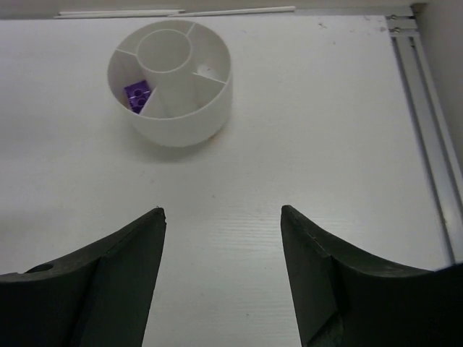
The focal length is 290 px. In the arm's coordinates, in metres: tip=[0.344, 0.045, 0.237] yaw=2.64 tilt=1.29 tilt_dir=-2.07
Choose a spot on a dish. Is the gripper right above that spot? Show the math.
Dish: at (181, 126)
Spot straight below the gripper: (235, 263)
Offset right in the image ≈ -0.058 m
Offset up in the image ≈ 0.143 m
Image right, in the arm's axes = (cos(yaw), sin(yaw)) = (cos(2.64), sin(2.64)) = (-0.877, 0.481)
Image up, in the arm's axes = (-sin(yaw), cos(yaw)) = (-0.481, -0.877)
Move = offset right × image right + offset up × image up = -0.058 × (-0.877, 0.481) + 0.143 × (-0.481, -0.877) = (-0.018, -0.153) m
New position = tip + move = (0.344, 0.045) + (-0.018, -0.153) = (0.326, -0.108) m
Length of the move = √((-0.018)² + (-0.153)²) = 0.154 m
Lined up (within 0.02 m)? 0.154 ≥ 0.02, so no
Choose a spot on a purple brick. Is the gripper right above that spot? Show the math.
Purple brick: at (137, 94)
Spot straight below the gripper: (235, 263)
Offset right in the image ≈ -0.124 m
Offset up in the image ≈ 0.209 m
Image right, in the arm's axes = (cos(yaw), sin(yaw)) = (cos(2.64), sin(2.64)) = (-0.877, 0.481)
Image up, in the arm's axes = (-sin(yaw), cos(yaw)) = (-0.481, -0.877)
Move = offset right × image right + offset up × image up = -0.124 × (-0.877, 0.481) + 0.209 × (-0.481, -0.877) = (0.008, -0.243) m
New position = tip + move = (0.344, 0.045) + (0.008, -0.243) = (0.352, -0.198) m
Length of the move = √(0.008² + (-0.243)²) = 0.243 m
Lined up (within 0.02 m)? 0.243 ≥ 0.02, so no
